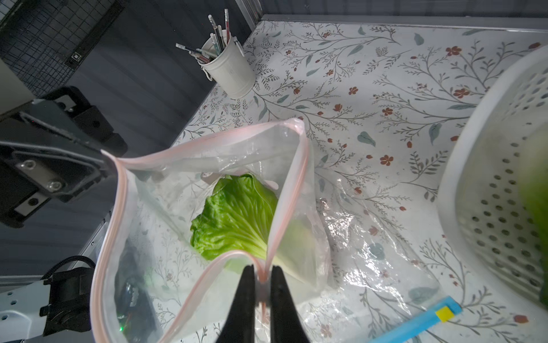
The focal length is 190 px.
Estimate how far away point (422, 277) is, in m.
0.227
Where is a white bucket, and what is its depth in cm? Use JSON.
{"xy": [231, 70], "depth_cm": 43.6}
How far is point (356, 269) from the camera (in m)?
0.259
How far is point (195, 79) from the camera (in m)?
0.613
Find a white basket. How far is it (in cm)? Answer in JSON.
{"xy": [489, 229], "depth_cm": 21.1}
